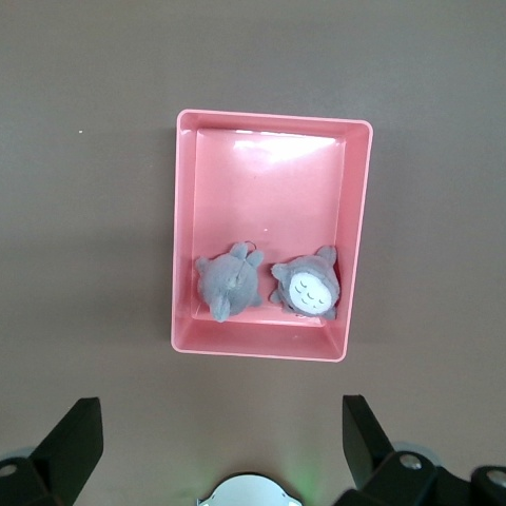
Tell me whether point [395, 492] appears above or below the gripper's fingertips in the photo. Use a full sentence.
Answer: Point [395, 492] appears below the gripper's fingertips in the photo.
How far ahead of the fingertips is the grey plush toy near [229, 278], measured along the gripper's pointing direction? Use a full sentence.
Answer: The remaining forward travel before the fingers are even with the grey plush toy near [229, 278] is 0.408 metres.
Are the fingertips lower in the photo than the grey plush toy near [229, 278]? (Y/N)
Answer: Y.
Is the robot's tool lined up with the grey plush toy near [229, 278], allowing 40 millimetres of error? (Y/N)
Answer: Y
